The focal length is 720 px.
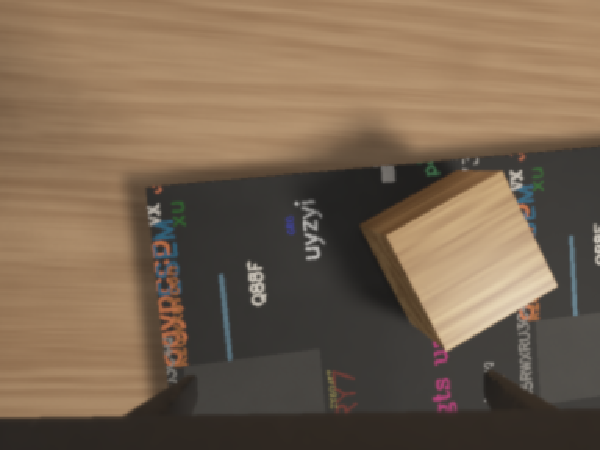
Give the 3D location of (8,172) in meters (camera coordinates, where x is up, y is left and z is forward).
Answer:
(0.019, 0.106, 0.270)

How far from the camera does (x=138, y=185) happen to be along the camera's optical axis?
0.28 meters

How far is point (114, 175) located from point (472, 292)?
138 mm

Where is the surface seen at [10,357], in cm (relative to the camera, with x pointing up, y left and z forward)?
(-4.9, 10.8, 27.5)

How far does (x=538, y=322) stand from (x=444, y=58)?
0.368ft

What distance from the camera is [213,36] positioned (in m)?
0.27

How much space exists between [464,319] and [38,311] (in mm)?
157

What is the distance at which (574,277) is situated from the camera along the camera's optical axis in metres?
0.28

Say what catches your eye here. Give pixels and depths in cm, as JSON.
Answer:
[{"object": "book", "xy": [344, 336], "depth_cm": 27.5}, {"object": "block", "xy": [460, 255], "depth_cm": 23.3}]

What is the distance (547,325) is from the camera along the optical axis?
0.28 m

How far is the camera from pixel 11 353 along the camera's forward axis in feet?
0.90

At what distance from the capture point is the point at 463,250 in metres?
0.23

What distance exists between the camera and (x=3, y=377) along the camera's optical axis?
275mm

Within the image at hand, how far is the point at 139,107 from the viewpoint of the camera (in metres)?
0.27
